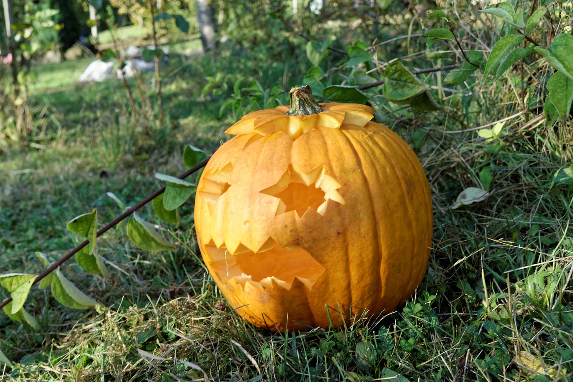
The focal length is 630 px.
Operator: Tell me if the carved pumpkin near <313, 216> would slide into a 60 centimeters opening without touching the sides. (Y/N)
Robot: Y
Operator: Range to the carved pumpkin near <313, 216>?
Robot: The z-distance from the camera to the carved pumpkin near <313, 216> is 74.0 centimeters.
